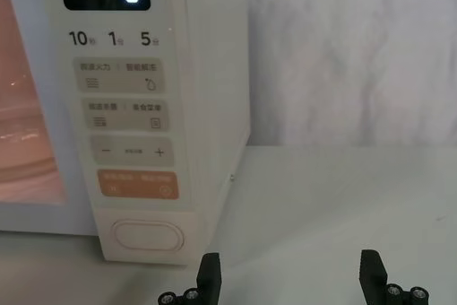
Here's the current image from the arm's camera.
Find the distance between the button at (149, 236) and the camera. 27.3 centimetres
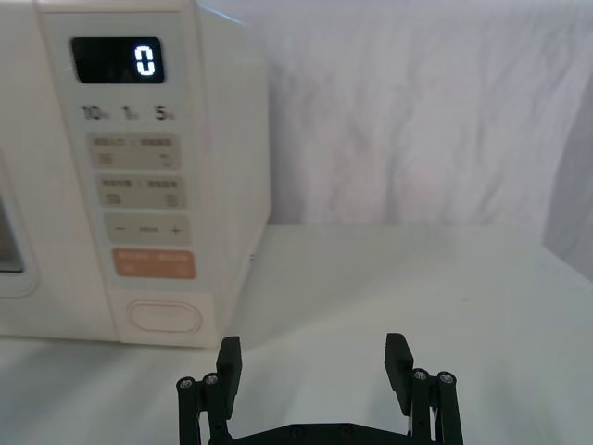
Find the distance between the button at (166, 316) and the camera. 27.2 centimetres
